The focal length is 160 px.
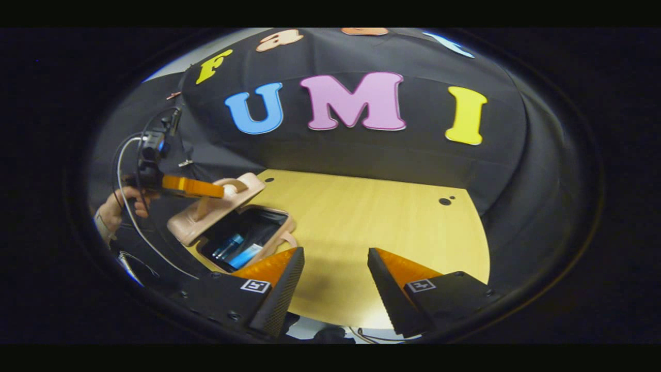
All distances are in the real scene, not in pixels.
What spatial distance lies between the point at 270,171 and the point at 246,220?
465 mm

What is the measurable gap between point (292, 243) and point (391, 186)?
49.1cm

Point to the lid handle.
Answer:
[238, 184]

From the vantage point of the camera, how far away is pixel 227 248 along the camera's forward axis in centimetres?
39.5

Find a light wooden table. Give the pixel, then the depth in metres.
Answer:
(372,216), 0.522 metres

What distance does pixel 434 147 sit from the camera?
1.548ft

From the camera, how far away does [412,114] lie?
412 mm

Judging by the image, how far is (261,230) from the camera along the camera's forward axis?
49.6cm

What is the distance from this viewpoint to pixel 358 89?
39.9 cm

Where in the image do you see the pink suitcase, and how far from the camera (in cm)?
(281,239), 42.7 cm

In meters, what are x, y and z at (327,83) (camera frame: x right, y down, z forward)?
(-0.014, -0.467, 0.401)

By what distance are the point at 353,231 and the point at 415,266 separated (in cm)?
38.3

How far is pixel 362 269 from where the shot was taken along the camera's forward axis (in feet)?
1.158

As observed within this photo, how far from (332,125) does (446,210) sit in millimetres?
594

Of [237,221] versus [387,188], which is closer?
[237,221]

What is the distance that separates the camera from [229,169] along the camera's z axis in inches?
30.42

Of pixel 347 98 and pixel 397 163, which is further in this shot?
pixel 397 163

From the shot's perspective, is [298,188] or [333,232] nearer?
[333,232]

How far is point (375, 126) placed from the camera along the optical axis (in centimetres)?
50.1

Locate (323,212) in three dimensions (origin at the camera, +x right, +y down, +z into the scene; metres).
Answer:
(-0.029, 0.056, 0.570)
